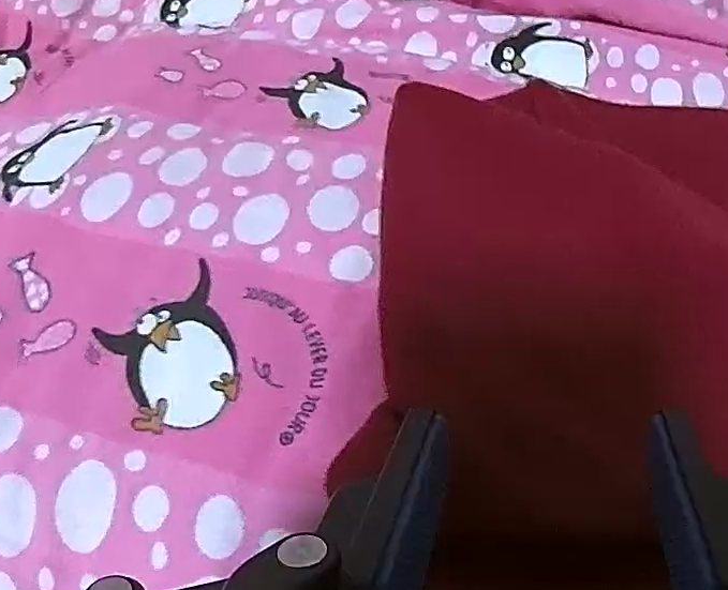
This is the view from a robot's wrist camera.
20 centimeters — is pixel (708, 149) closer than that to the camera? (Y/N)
N
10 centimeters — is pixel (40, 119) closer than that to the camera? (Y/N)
N
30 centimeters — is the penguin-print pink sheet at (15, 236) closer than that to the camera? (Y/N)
Y
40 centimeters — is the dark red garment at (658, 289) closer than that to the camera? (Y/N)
Y
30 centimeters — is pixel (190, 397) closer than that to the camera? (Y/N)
Y
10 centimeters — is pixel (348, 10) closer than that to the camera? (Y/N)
N
